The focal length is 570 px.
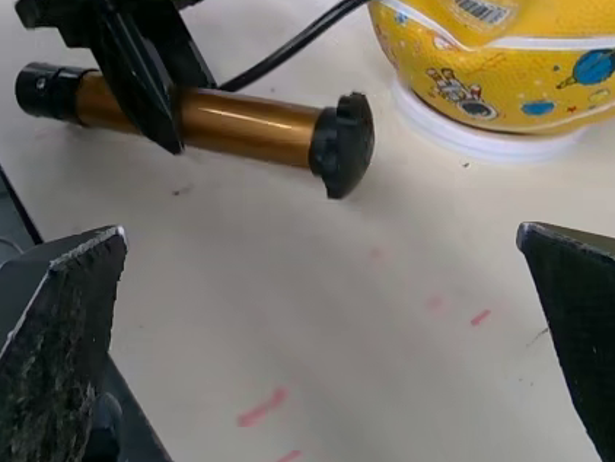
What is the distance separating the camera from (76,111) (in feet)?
0.940

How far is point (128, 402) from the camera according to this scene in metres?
0.221

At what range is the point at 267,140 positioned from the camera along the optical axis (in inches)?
9.76

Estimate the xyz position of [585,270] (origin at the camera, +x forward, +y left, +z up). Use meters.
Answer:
(0.085, -0.040, -0.006)

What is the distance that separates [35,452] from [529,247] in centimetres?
8.2

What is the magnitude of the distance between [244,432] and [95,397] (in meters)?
0.139

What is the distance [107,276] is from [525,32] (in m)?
0.214

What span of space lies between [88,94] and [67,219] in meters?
0.065

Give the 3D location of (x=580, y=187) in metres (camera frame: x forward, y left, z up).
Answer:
(0.303, -0.141, 0.023)

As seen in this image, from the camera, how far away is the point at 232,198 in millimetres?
289

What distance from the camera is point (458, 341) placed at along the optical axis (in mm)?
241

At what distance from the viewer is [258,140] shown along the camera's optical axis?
24.9cm

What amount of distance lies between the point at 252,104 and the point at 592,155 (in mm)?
192

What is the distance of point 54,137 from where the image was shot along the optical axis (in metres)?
0.317

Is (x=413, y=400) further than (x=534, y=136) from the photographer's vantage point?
No

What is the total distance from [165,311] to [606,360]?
0.195 meters

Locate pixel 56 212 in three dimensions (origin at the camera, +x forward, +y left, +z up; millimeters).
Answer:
(279, 127, 10)

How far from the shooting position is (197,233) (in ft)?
0.900

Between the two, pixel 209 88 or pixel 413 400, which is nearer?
pixel 413 400

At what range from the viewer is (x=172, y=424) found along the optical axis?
214 millimetres
